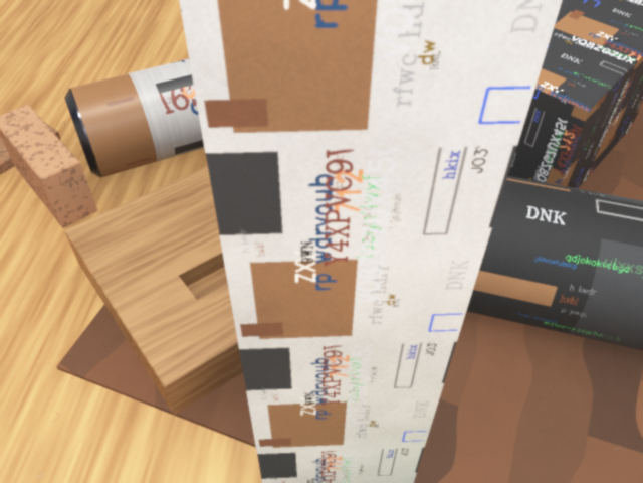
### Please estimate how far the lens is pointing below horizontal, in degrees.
48

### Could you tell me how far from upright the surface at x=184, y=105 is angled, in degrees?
39

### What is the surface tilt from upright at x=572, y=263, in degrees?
47

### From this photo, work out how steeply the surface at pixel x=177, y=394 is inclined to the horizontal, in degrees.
90

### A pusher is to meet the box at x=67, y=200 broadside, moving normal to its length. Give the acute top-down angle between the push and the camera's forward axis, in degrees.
50

